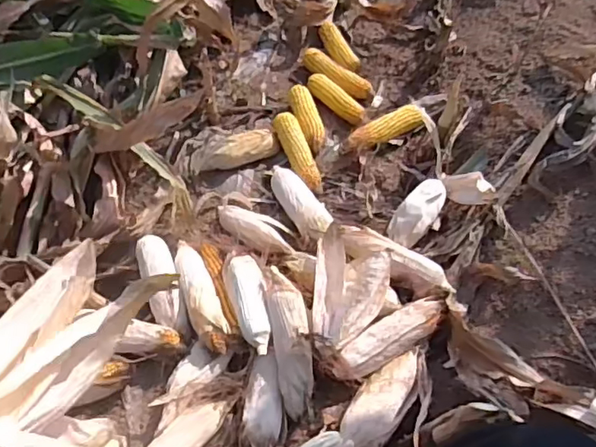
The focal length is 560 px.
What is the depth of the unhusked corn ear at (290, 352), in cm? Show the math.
Opposite edges: (275, 265), (296, 421)
Real size: about 26.3 cm
Size in pixels = sqrt((296 - 275)^2 + (421 - 265)^2) = 157 px
Distance = focal length * real size / size in pixels = 560 * 26.3 / 157 = 93.8 cm
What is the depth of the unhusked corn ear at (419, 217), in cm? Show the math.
Opposite edges: (442, 181), (392, 240)
Real size: about 16.2 cm
Size in pixels = sqrt((442 - 392)^2 + (240 - 181)^2) = 77 px
Distance = focal length * real size / size in pixels = 560 * 16.2 / 77 = 117.8 cm
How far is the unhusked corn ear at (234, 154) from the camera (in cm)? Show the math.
Opposite edges: (191, 158), (279, 144)
Real size: about 19.9 cm
Size in pixels = sqrt((279 - 191)^2 + (158 - 144)^2) = 89 px
Distance = focal length * real size / size in pixels = 560 * 19.9 / 89 = 125.2 cm
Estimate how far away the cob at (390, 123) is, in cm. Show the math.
Opposite edges: (349, 144), (425, 110)
Real size: about 18.7 cm
Size in pixels = sqrt((425 - 349)^2 + (144 - 110)^2) = 83 px
Distance = focal length * real size / size in pixels = 560 * 18.7 / 83 = 126.2 cm
